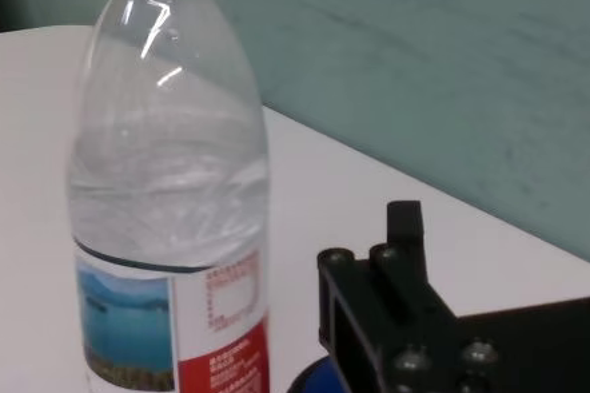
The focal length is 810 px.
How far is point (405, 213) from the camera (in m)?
0.170
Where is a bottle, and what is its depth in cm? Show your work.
Location: (168, 195)
Edges: (70, 157), (267, 157)
Size in the image = 267 − 70 = 197 px
Actual size ≈ 6.0 cm
Distance from the camera = focal length × actual size / size in the image = 810 × 6.0 / 197 = 24.7 cm
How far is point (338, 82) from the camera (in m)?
0.644
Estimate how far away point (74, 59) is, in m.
0.828
